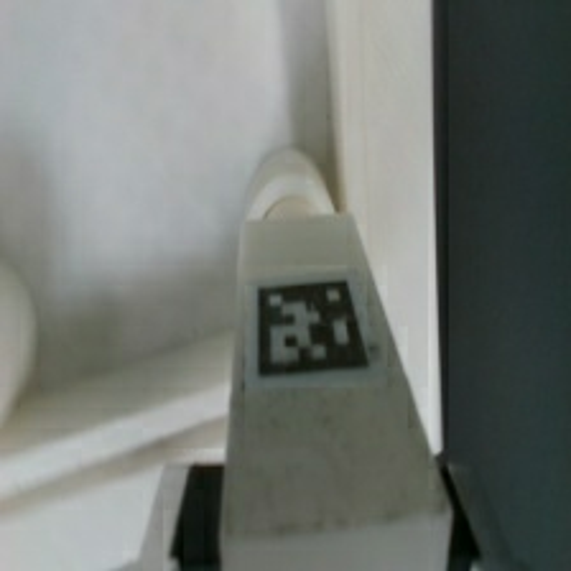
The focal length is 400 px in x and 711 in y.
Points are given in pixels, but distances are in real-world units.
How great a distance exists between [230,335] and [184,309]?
0.018 meters

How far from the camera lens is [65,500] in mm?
141

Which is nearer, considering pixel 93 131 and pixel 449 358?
pixel 93 131

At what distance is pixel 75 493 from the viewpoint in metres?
0.140

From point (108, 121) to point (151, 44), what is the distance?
2.2 centimetres

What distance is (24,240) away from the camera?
148mm

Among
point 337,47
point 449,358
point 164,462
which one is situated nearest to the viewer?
point 337,47

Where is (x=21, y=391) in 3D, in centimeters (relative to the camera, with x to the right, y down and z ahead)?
(-9.7, 2.3, 14.6)

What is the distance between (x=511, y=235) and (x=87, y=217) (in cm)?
16.3

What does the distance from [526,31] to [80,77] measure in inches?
6.21

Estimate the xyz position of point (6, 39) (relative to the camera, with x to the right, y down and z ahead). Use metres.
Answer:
(-0.095, -0.046, 0.135)

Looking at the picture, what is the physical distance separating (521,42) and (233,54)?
0.104 m

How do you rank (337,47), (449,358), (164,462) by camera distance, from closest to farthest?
1. (337,47)
2. (164,462)
3. (449,358)

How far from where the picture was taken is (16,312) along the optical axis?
14.6cm

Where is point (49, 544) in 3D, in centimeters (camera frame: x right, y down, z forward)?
(-8.5, 5.3, 14.3)

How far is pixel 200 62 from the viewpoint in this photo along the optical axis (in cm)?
13.9

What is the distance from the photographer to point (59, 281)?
0.151 m

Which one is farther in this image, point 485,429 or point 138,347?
point 485,429

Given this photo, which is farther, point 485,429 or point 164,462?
point 485,429

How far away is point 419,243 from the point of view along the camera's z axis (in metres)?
0.129

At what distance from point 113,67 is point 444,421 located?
0.499 ft

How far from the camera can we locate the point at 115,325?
15.5 centimetres

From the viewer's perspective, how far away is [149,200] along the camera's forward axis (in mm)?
147
